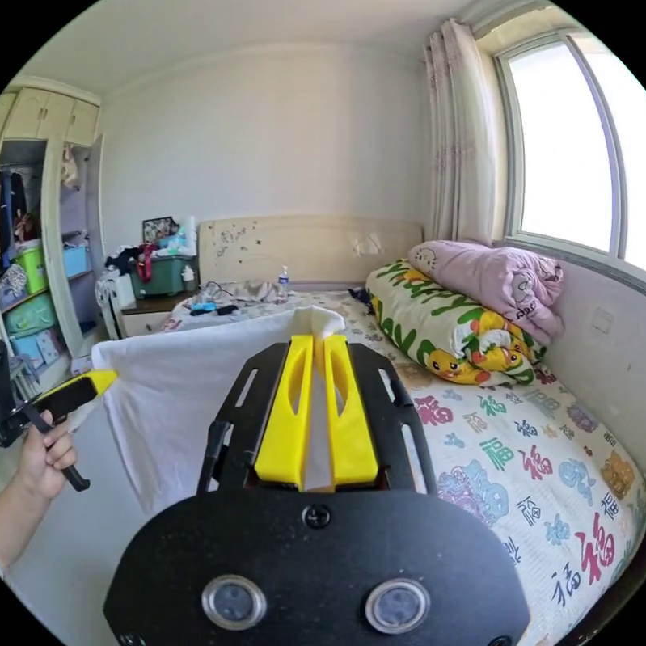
What depth does the camera see the surface at x=311, y=278 at, in m?
=> 2.57
Answer this for the image: the surface at x=318, y=215 closer to the camera than the surface at x=399, y=297?
=> No.
I want to know how far the surface at x=416, y=217 is from the camera. Use m.
=> 2.57
